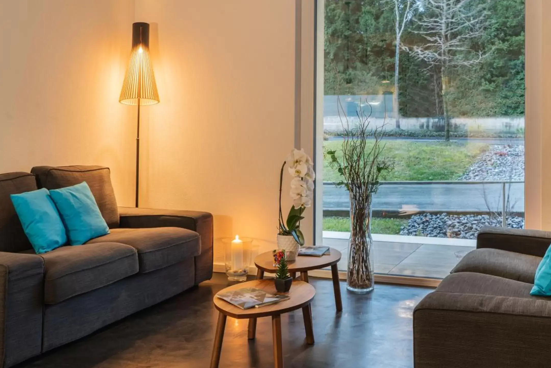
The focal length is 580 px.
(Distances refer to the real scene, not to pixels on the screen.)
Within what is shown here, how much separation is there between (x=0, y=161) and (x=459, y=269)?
2969 mm

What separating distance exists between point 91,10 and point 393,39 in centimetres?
239

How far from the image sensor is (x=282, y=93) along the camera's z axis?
15.3 feet

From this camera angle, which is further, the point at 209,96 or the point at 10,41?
the point at 209,96

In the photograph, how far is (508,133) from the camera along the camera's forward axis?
4163mm

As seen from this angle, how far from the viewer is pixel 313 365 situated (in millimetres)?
2696

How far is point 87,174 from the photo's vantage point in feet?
13.6

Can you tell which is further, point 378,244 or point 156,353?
point 378,244

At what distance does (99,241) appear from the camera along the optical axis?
11.9 ft

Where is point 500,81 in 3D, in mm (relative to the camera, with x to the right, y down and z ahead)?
(1666, -755, 4193)

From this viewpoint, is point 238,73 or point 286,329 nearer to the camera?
point 286,329

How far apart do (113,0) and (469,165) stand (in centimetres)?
319

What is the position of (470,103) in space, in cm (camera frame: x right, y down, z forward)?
(147, -60, 428)

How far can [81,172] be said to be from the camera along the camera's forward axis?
4.11 m

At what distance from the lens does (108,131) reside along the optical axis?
4861 millimetres

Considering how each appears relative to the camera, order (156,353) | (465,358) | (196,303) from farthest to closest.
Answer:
1. (196,303)
2. (156,353)
3. (465,358)

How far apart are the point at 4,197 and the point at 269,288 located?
169 cm

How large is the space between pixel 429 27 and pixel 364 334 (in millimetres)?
2517

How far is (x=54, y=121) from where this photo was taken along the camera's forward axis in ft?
14.1

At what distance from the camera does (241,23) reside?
4806 millimetres

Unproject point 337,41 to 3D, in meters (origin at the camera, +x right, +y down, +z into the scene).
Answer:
(0.51, -1.15, 4.71)

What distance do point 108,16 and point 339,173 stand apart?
2.29m

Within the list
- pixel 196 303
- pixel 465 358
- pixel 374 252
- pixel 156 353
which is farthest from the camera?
pixel 374 252
